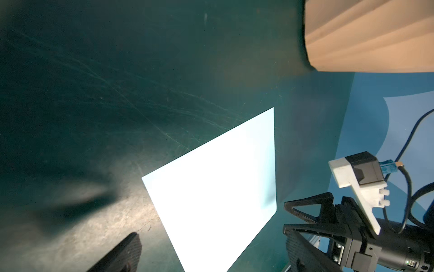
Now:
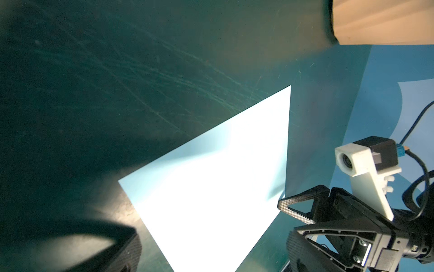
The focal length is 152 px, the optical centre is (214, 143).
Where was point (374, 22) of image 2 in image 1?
[337, 58]
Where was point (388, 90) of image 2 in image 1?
[376, 105]
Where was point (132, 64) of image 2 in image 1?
[151, 104]
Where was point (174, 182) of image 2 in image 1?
[176, 183]
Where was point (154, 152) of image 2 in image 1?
[163, 161]
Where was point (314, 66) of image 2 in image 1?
[295, 90]
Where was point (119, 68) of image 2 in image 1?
[143, 107]
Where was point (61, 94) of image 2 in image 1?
[110, 125]
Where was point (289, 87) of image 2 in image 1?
[271, 109]
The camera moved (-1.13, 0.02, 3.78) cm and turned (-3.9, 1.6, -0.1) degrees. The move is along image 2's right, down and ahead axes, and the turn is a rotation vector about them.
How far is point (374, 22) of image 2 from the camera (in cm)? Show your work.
Match in image 1: (337, 58)
Lens distortion: small, but non-square pixels can throw off triangulation
Estimated depth ≈ 16.3 cm
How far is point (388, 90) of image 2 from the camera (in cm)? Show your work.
Match in image 1: (376, 105)
Lens distortion: small
Without the rotation = (376, 105) rotated by (3.9, -1.6, 0.1) degrees = (370, 95)
Disparity in x = 370 − 388 = -18 px
Pixels from centre = 370 − 214 = 156 px
Depth = (focal length × move right − pixels from centre × move ahead) / disparity = (152 × (-1.13) − 156 × 3.78) / (-18) = (-171.76 − 589.68) / (-18) = -761.44 / (-18) = 42.3 cm
